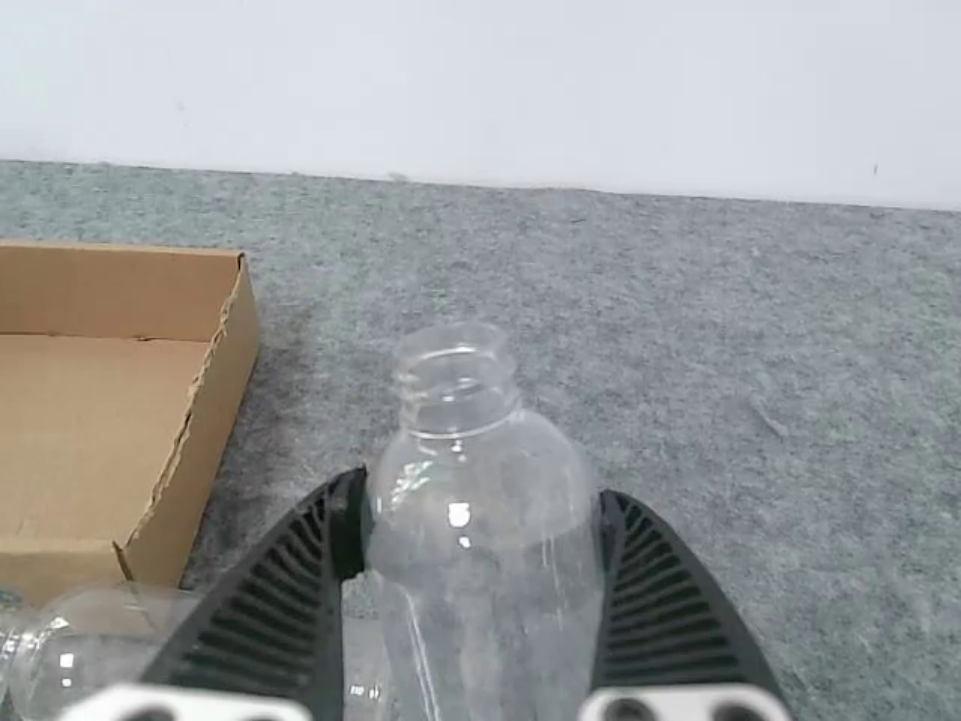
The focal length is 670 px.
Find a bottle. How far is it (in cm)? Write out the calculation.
Position in the image: (485, 544)
Edges: (370, 521), (596, 521)
Size in pixels = 596 - 370 = 226 px
Real size ≈ 4.0 cm
Depth = focal length · real size / size in pixels = 670 · 4.0 / 226 = 11.9 cm
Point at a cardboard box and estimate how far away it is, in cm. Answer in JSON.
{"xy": [128, 344], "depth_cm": 32.5}
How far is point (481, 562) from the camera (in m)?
0.12
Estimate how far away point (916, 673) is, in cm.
23.9
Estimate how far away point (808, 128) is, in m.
0.44
